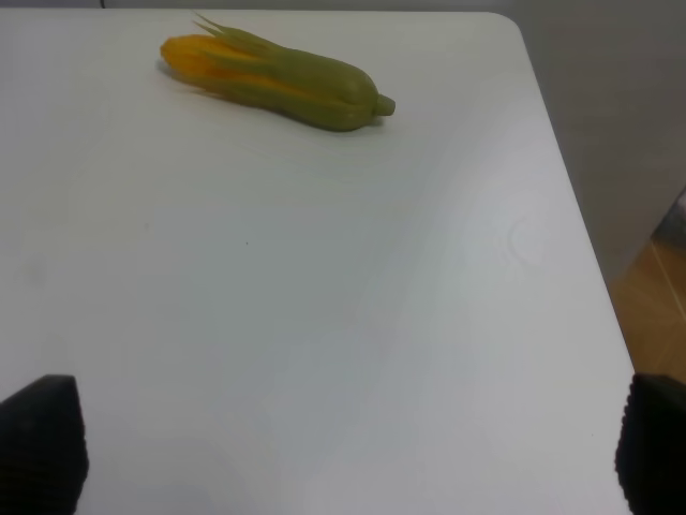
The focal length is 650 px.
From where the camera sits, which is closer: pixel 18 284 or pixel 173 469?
pixel 173 469

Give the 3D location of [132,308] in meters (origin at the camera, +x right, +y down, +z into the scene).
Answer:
(-0.133, 0.031, 0.411)

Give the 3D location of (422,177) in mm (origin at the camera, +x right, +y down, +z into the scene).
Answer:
(59, -61, 493)

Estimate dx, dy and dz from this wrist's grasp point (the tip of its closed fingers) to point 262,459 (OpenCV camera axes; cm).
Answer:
(-4.7, 7.8, 23.1)

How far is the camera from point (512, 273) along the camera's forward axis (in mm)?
436

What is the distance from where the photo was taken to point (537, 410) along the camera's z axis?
0.373 meters

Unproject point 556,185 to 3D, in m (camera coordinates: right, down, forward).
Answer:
(0.158, -0.055, 0.490)

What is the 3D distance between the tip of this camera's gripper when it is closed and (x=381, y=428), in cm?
25.3

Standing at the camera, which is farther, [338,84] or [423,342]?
[338,84]

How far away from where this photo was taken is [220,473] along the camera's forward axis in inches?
13.64

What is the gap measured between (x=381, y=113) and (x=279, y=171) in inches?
3.84

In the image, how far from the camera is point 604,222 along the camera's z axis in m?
1.051

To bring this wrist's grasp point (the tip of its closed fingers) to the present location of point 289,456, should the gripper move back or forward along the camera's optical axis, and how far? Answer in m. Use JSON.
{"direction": "forward", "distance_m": 0.233}

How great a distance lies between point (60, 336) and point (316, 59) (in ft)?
0.918

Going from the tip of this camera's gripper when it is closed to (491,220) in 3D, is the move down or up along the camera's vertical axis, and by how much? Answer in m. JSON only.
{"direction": "up", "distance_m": 0.057}

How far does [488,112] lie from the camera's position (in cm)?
54.5

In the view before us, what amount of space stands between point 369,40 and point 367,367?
0.347 metres

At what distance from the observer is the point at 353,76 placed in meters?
0.507

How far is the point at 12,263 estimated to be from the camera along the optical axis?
43.2cm

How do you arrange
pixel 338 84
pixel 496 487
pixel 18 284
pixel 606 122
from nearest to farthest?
pixel 496 487
pixel 18 284
pixel 338 84
pixel 606 122

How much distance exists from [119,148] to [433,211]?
245mm

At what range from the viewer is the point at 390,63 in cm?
58.5

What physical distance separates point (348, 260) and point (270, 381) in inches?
4.04

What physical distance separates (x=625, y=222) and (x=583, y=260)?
0.674 m

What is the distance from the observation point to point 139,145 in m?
0.508

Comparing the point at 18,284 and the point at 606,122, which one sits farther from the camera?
the point at 606,122

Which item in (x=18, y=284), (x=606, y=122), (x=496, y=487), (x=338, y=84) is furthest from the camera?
(x=606, y=122)
